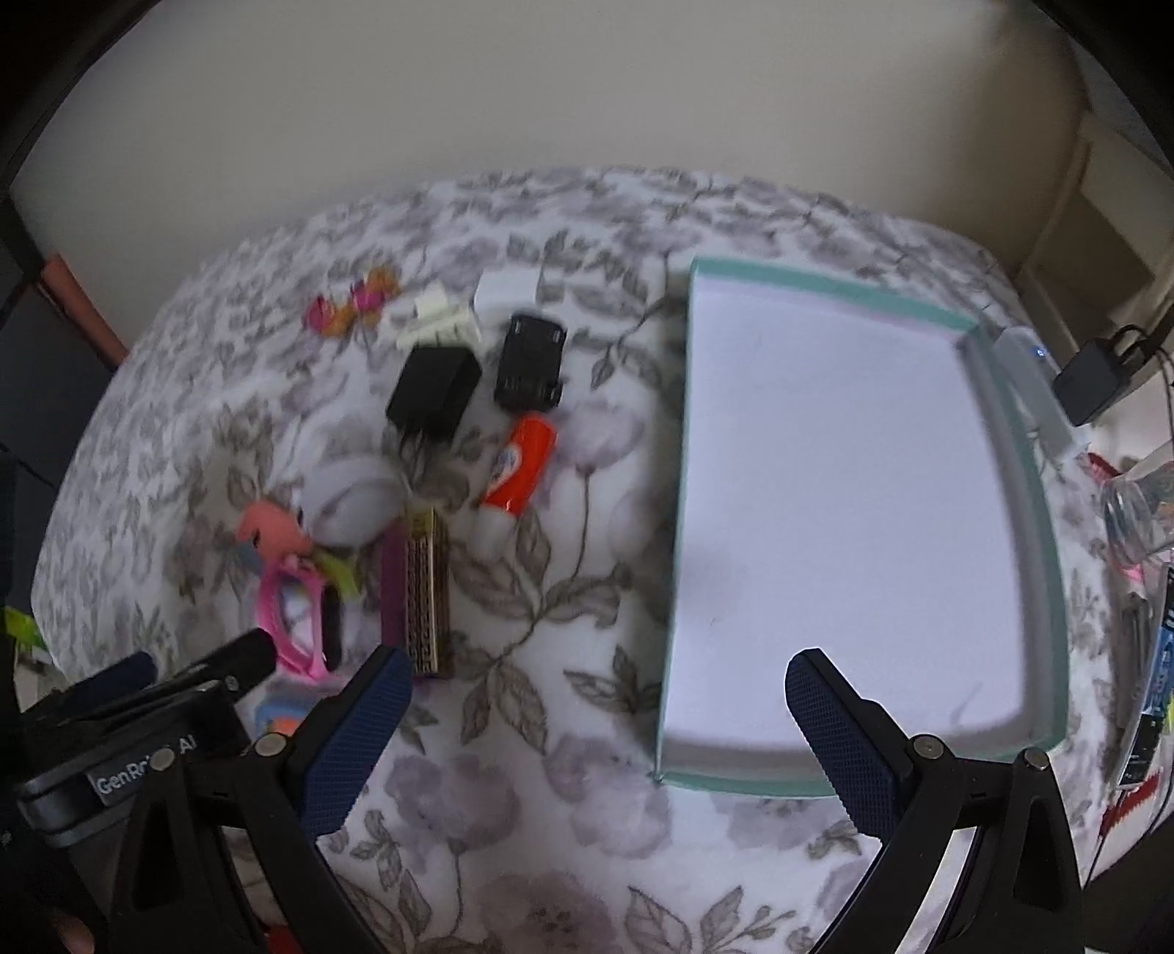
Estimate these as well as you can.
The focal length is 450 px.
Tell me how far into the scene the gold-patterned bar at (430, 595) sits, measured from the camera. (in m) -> About 0.191 m.
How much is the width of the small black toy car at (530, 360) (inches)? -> 1.4 in wide.
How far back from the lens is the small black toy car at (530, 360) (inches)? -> Depth: 9.3 in.
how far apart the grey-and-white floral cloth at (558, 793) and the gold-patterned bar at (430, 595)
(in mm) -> ~104 mm
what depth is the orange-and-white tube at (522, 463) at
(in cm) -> Estimated at 21.2 cm.
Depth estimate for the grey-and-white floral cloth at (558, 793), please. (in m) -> Its depth is about 0.169 m.
